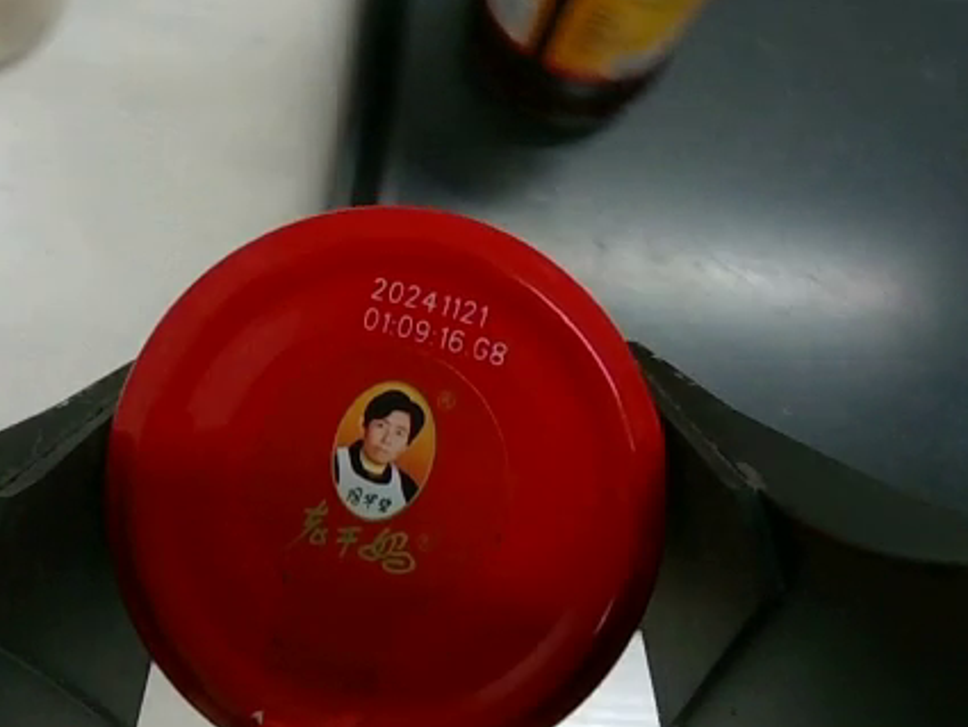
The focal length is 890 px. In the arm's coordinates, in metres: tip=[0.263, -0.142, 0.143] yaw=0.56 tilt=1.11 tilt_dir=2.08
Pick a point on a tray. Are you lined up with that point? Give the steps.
Tray: pixel (884, 215)
Spot straight below the gripper: (401, 362)
Error right in the image ≈ 0.172 m
Error up in the image ≈ 0.065 m
Image right, in the arm's axes = (cos(yaw), sin(yaw)) = (cos(0.56), sin(0.56)) = (0.847, 0.531)
Image up, in the arm's axes = (-sin(yaw), cos(yaw)) = (-0.531, 0.847)
Move = error right × image right + error up × image up = 0.172 × (0.847, 0.531) + 0.065 × (-0.531, 0.847) = (0.111, 0.146) m
Goal = tip + move = (0.263, -0.142) + (0.111, 0.146) = (0.374, 0.004) m
Distance to move = √(0.111² + 0.146²) = 0.183 m
Lined up (within 0.02 m)? 0.183 ≥ 0.02, so no
